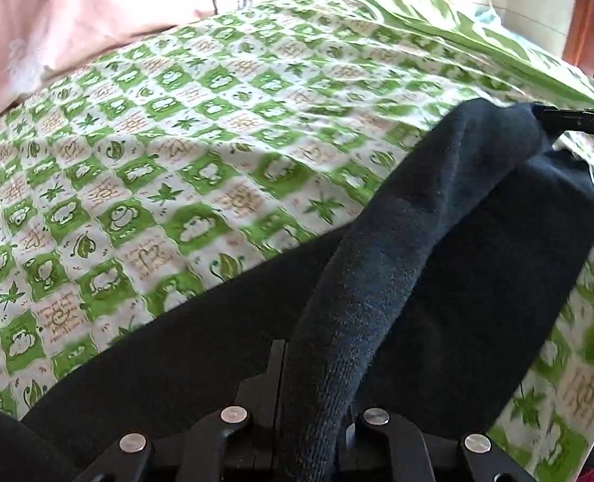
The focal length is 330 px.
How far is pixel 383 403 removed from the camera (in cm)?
14.6

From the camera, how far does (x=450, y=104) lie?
1.072 feet

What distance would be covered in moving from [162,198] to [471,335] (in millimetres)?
244

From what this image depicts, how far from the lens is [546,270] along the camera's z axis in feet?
0.613

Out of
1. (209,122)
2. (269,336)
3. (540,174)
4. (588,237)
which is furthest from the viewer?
(209,122)

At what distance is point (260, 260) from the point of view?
8.33 inches

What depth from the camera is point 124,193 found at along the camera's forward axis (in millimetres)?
256

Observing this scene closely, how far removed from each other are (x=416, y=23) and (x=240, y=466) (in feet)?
2.264

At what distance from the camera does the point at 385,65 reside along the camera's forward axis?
15.82 inches

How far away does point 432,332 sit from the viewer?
169 mm

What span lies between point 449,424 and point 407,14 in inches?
28.82

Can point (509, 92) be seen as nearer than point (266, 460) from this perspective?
No

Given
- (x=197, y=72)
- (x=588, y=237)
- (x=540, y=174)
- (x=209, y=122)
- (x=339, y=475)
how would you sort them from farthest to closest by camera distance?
(x=197, y=72), (x=209, y=122), (x=540, y=174), (x=588, y=237), (x=339, y=475)

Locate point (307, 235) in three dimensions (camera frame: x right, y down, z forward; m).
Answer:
(0.007, -0.004, 0.225)

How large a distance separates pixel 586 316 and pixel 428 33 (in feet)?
1.790

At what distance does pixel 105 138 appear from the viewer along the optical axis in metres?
0.287

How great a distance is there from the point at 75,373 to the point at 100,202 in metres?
0.149

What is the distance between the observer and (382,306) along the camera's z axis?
0.103 m

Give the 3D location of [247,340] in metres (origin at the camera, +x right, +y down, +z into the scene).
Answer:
(-0.026, 0.050, 0.162)

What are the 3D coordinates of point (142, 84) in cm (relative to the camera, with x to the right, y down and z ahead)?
(-19.8, -20.5, 36.1)

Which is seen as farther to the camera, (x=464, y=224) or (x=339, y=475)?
(x=464, y=224)

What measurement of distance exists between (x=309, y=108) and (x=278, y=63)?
10.1cm

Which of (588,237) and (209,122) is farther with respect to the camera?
(209,122)
